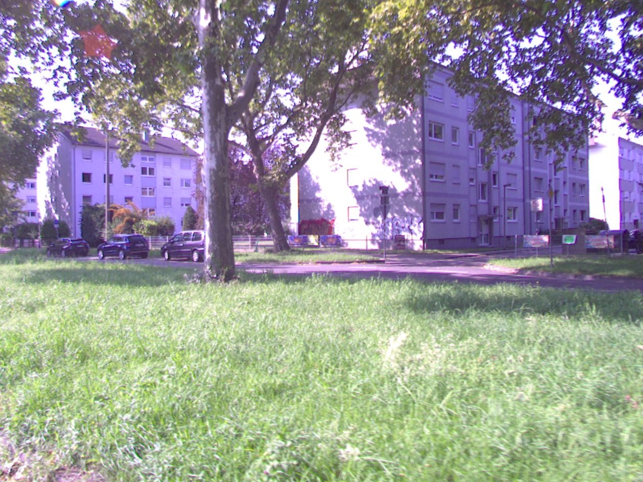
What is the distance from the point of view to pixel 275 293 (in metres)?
9.78

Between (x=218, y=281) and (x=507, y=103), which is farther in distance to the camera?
(x=507, y=103)

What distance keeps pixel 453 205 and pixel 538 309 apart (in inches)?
1265

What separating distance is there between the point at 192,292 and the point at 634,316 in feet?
22.7

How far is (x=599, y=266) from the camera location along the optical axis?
719 inches

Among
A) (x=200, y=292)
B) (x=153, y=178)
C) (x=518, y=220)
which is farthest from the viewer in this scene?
(x=153, y=178)

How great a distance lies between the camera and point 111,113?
29528mm

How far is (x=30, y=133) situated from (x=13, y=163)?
365 cm

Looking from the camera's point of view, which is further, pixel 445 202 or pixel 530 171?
pixel 530 171

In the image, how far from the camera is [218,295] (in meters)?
9.12

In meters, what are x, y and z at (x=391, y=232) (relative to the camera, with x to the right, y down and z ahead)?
(4.88, -0.58, 37.34)

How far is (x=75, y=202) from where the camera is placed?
66.5 meters

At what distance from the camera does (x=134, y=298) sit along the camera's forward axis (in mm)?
8161

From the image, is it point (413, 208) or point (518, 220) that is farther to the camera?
point (518, 220)

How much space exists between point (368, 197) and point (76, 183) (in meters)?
44.0

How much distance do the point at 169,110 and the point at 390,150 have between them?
49.3 ft

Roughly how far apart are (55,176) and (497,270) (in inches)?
2533

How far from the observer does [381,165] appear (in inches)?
1487

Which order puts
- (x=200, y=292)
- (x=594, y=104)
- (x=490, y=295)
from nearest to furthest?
(x=490, y=295) < (x=200, y=292) < (x=594, y=104)

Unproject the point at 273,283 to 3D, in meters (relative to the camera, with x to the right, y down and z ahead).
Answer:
(-1.02, 0.87, 11.50)

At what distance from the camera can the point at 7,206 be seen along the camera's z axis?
7240cm

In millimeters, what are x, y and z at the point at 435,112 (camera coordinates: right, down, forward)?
(7836, -8640, 36777)

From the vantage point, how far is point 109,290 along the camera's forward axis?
10.2 metres
